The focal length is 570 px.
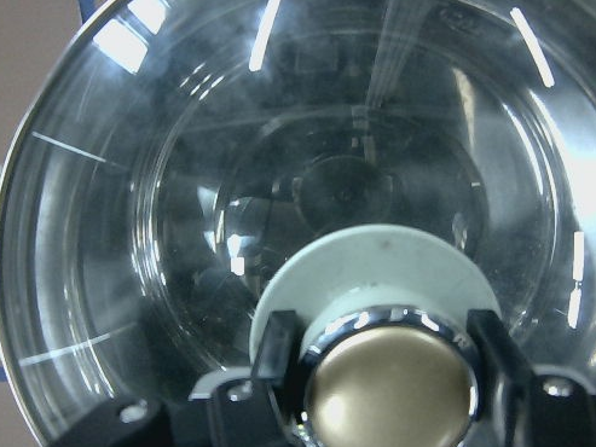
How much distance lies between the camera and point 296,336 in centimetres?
14.5

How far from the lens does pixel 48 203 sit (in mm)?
188

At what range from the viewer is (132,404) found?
4.39 inches

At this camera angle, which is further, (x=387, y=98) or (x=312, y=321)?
(x=387, y=98)

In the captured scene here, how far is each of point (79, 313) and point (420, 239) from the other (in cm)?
12.4

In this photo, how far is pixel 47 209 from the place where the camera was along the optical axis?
0.19 meters

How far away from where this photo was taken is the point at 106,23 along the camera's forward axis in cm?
17.3

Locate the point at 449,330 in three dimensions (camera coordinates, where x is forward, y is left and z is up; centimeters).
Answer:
(12.8, -3.5, -2.5)

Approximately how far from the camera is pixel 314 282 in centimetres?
15.1

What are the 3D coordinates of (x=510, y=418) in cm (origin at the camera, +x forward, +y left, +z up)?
(10.1, -3.9, -3.5)

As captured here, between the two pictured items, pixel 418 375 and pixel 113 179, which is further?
pixel 113 179

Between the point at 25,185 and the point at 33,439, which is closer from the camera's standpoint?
the point at 25,185

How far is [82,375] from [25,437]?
0.20m

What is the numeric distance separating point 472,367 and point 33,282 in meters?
0.14

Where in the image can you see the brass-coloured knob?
[391,400]

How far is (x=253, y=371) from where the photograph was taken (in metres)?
0.13

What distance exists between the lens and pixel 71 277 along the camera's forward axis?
0.656ft

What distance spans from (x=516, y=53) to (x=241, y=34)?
0.09 meters
